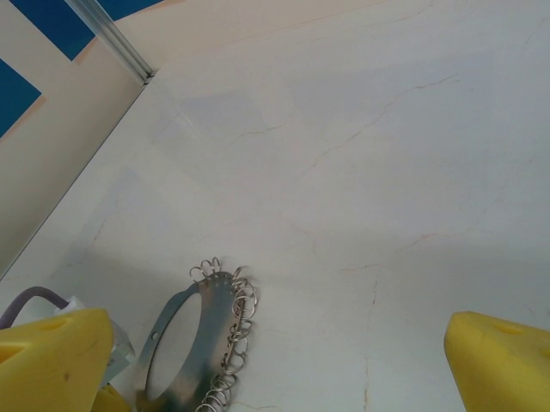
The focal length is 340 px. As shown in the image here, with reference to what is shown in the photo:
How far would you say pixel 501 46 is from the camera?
0.390m

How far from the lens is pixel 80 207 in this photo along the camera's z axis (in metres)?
0.632

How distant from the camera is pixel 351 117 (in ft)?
1.437

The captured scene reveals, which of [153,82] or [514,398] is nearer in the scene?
[514,398]

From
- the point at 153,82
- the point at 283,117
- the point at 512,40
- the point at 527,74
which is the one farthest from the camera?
the point at 153,82

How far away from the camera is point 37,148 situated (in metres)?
0.736

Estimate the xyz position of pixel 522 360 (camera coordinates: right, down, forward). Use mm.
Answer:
(49, 31, 66)

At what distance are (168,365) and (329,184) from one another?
0.859ft

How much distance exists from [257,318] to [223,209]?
16.5 cm

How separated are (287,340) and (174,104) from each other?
1.838ft

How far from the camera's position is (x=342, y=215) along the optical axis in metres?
0.358

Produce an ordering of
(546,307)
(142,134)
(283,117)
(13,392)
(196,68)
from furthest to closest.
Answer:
(196,68) → (142,134) → (283,117) → (546,307) → (13,392)

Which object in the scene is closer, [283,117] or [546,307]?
[546,307]

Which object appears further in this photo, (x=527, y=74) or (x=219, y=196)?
(x=219, y=196)

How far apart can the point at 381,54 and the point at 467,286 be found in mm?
356

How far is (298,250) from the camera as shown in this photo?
14.11 inches

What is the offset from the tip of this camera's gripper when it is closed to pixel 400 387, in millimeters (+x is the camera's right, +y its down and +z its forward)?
(93, 102, 155)

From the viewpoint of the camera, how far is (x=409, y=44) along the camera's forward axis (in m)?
0.468

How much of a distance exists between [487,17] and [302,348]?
463 millimetres

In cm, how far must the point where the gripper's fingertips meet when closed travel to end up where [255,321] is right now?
25.3

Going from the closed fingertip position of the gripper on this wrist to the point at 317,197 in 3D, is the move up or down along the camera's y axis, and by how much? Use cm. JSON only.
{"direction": "up", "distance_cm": 4.3}

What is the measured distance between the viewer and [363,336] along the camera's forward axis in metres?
0.281

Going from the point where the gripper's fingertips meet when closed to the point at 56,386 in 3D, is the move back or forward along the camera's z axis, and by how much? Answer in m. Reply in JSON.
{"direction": "back", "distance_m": 0.021}

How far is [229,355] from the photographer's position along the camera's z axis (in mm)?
325

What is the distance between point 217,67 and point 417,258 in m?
0.583

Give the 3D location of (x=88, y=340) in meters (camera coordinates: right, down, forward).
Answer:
(-0.046, 0.034, 0.083)

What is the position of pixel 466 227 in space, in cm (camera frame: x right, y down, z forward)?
(16.9, 1.9, 29.3)
